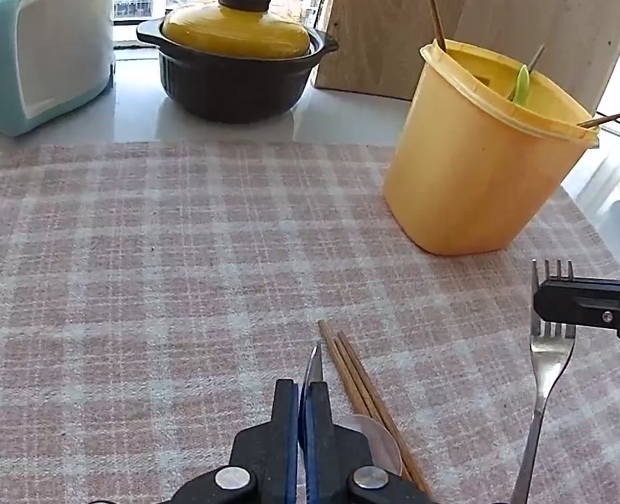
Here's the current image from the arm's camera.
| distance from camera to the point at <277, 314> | 10.2 in |
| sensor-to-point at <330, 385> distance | 9.2 in |
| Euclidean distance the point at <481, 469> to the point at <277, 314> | 6.2 in |
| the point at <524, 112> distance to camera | 8.8 in |
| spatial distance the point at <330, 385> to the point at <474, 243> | 6.9 in |
